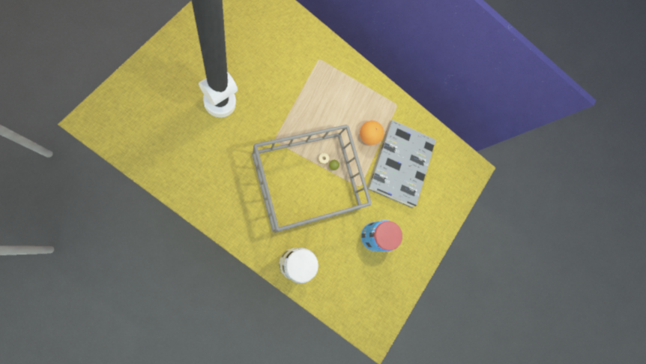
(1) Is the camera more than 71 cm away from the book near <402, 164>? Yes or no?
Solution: Yes.
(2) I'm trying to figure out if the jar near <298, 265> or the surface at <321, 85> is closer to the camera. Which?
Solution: The jar near <298, 265>.
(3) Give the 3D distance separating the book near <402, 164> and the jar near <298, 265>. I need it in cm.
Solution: Approx. 45.5 cm.
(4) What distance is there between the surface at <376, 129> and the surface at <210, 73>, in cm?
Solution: Approx. 48.8 cm.
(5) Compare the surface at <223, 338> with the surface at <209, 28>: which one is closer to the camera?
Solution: The surface at <209, 28>.
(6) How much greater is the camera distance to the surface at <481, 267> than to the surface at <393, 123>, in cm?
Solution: Approx. 69.6 cm.
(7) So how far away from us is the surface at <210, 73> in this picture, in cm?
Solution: Approx. 82.0 cm.
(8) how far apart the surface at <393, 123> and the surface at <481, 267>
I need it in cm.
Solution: Approx. 109.5 cm.
